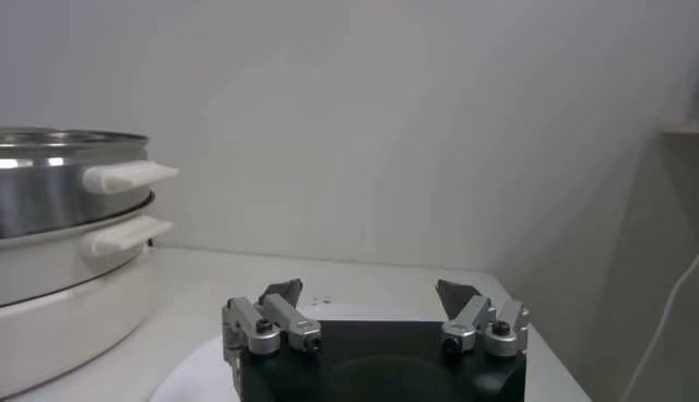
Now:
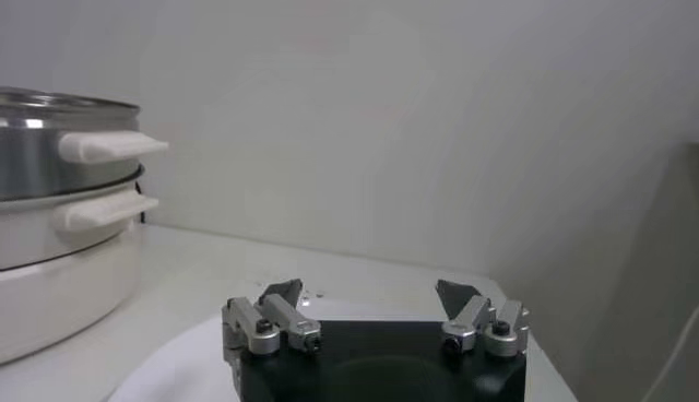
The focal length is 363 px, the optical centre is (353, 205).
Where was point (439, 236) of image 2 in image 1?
[438, 238]
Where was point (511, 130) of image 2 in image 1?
[498, 133]
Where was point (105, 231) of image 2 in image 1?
[124, 255]
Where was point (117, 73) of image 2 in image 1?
[120, 104]
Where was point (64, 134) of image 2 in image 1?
[86, 169]
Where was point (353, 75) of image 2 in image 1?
[344, 92]
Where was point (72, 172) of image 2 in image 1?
[92, 202]
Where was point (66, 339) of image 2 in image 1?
[93, 359]
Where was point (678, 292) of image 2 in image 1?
[670, 276]
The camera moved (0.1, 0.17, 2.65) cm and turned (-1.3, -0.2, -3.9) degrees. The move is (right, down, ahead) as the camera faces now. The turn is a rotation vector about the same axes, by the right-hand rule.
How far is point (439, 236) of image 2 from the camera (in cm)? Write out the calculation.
In image 1: (438, 238)
Lens distortion: small
Without the rotation = (438, 238) rotated by (1.3, 0.2, 3.9) degrees = (437, 235)
Parallax in x = 437 − 439 = -2 px, too small to triangulate
Depth by eye ≈ 61.8 cm
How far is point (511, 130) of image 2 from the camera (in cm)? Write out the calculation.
In image 1: (498, 133)
Lens distortion: small
Without the rotation = (498, 133) rotated by (1.3, 0.2, 3.9) degrees = (505, 134)
Parallax in x = 505 − 511 = -6 px, too small to triangulate
Depth by eye ≈ 56.0 cm
